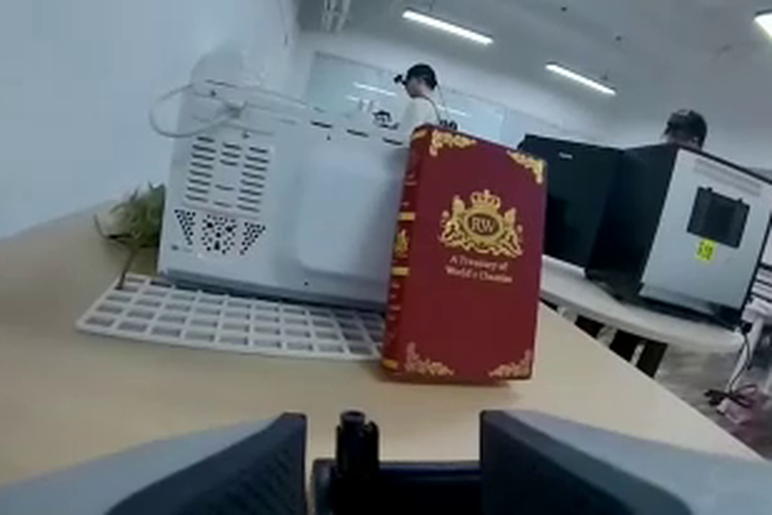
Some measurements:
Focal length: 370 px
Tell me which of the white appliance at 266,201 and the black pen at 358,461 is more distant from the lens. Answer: the white appliance
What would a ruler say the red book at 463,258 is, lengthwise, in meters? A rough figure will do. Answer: 0.28 meters
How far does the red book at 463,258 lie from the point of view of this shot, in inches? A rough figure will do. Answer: 16 inches
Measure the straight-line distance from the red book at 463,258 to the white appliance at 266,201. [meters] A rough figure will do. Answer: 0.25 meters
